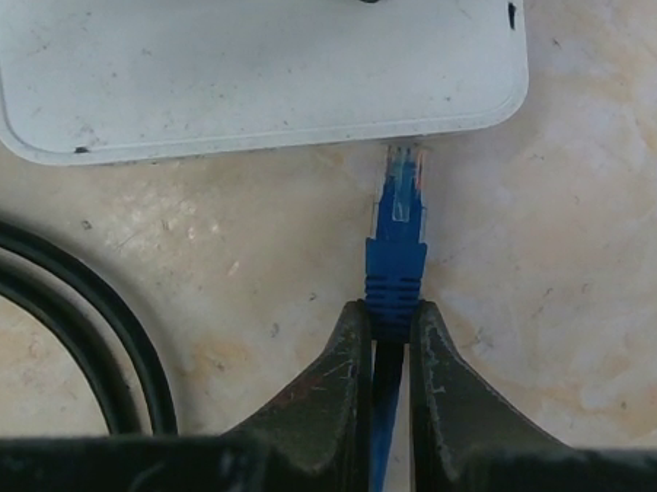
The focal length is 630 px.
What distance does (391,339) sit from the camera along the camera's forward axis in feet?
0.420

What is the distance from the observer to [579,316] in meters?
0.156

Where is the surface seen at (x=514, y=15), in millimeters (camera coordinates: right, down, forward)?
(39, -48, 125)

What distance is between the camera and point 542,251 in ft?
0.505

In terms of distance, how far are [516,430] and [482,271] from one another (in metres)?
0.081

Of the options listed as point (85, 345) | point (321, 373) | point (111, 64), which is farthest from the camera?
point (85, 345)

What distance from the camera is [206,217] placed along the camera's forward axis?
0.487 ft

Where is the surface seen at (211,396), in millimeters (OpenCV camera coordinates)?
(-27, 35, 154)

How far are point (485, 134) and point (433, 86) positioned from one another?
3.0cm

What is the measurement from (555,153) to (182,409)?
0.109 m

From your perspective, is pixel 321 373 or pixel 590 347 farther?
pixel 590 347

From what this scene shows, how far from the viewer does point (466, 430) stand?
2.98 inches

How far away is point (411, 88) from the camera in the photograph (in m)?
0.125

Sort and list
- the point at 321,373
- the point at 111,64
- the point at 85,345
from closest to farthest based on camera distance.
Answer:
1. the point at 321,373
2. the point at 111,64
3. the point at 85,345

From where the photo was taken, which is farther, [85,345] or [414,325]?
[85,345]

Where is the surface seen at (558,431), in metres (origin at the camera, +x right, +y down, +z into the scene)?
(0.061, 0.049, 0.160)

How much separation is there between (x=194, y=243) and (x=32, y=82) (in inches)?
1.83

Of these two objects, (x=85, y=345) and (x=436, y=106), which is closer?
(x=436, y=106)

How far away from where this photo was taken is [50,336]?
15.0 cm

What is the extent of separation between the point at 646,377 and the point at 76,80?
15.1 centimetres

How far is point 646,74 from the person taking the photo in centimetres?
15.0

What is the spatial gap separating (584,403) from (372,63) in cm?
10.4

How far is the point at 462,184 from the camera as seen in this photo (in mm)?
151
